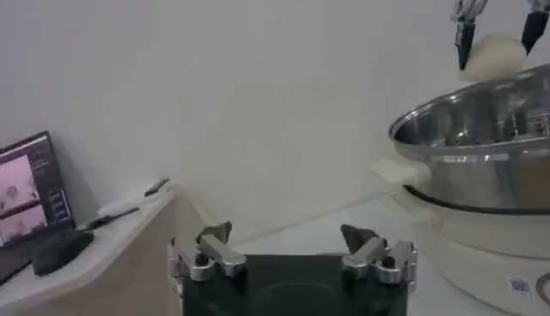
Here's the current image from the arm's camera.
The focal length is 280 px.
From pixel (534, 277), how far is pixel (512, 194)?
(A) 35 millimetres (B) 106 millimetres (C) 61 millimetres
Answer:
(B) 106 millimetres
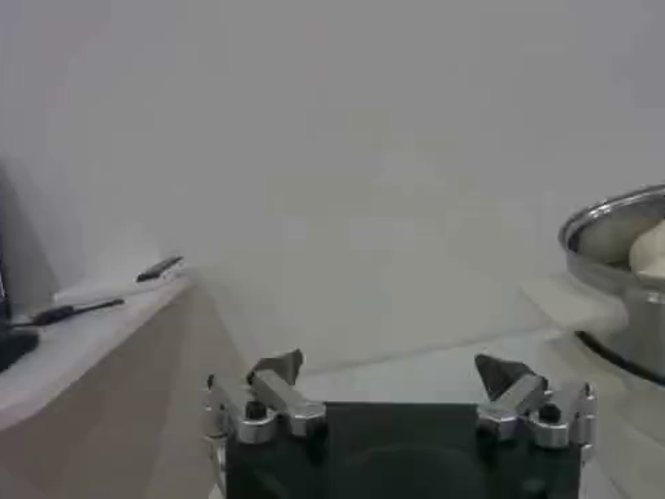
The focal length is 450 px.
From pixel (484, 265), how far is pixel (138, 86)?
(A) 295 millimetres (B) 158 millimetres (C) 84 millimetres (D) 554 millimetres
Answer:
(D) 554 millimetres
